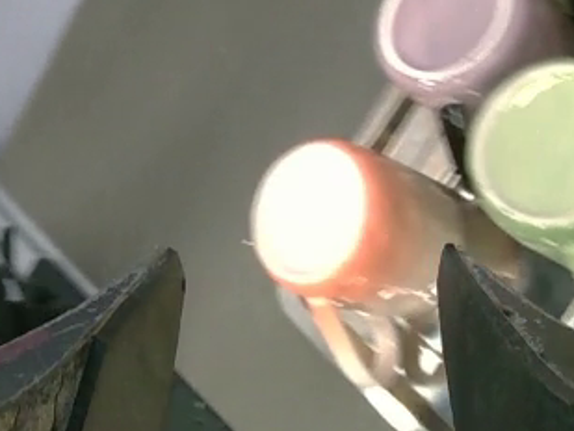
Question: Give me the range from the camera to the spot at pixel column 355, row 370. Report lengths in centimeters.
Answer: 38.4

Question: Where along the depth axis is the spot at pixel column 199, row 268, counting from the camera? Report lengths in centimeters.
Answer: 53.8

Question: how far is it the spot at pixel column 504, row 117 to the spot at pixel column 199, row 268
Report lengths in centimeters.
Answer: 28.6

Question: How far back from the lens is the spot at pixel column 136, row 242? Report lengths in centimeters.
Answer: 59.0

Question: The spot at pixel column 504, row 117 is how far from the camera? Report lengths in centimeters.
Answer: 31.4

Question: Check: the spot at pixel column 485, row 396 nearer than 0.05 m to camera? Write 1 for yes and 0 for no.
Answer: 0

